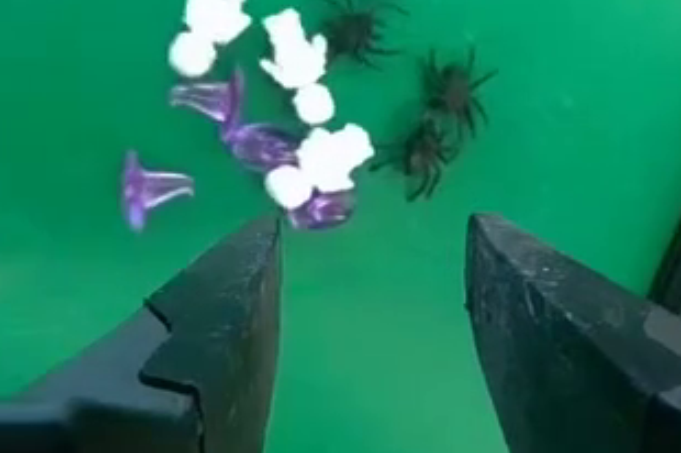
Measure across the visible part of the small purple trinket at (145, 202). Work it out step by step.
Physical span ≈ 1.9 cm
Endpoints: (133, 230), (160, 172)
Span in the image = √((160 − 133)² + (230 − 172)²) = 64 px
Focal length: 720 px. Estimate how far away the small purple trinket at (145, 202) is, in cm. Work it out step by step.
Depth = focal length × physical span / span in the image = 720 × 1.9 / 64 = 21.4 cm
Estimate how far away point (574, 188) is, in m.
0.26
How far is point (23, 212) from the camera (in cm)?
20.9
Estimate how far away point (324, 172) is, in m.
0.23
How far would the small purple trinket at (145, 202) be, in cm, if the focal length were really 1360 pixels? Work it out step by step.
Depth = focal length × physical span / span in the image = 1360 × 1.9 / 64 = 40.4 cm
